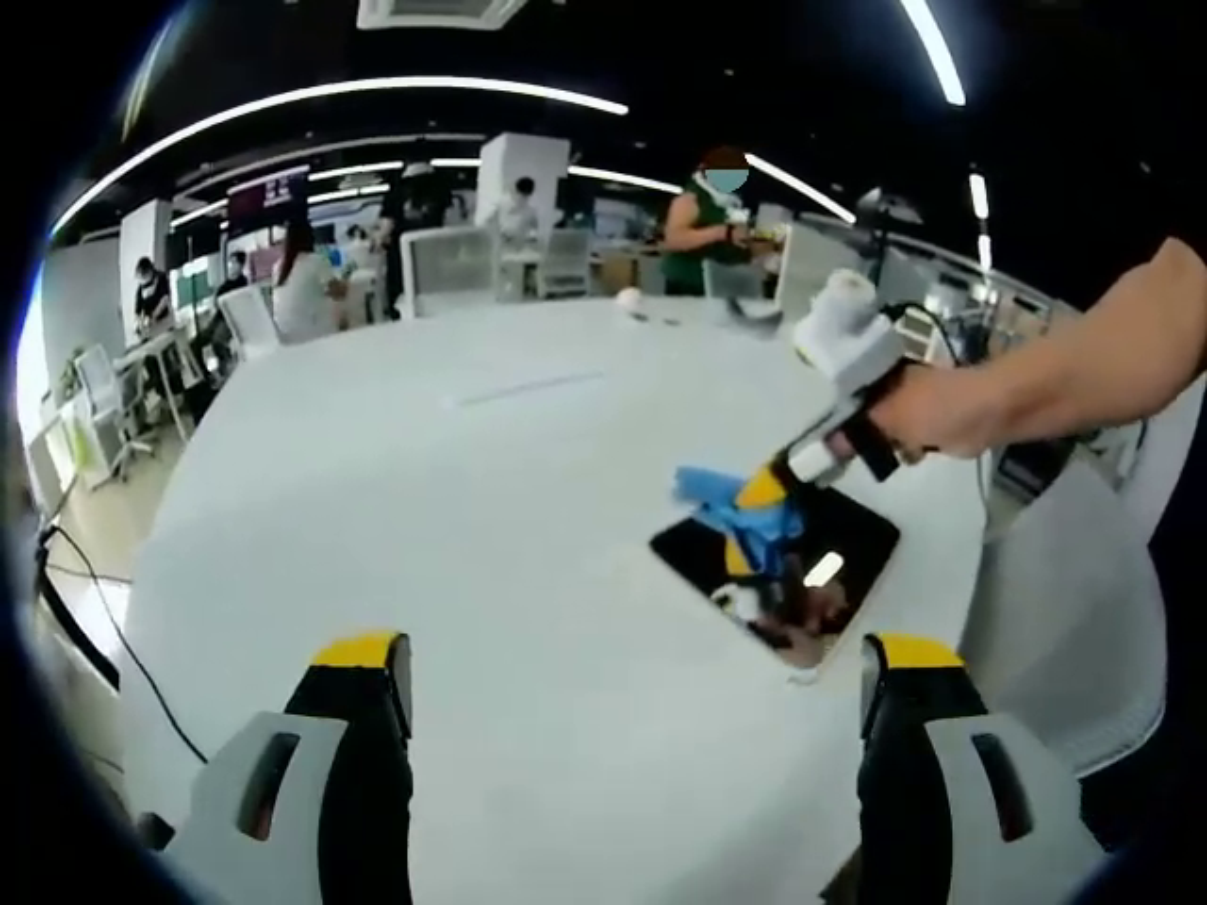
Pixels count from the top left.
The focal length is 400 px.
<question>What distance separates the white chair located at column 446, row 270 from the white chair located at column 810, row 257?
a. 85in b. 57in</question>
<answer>b. 57in</answer>
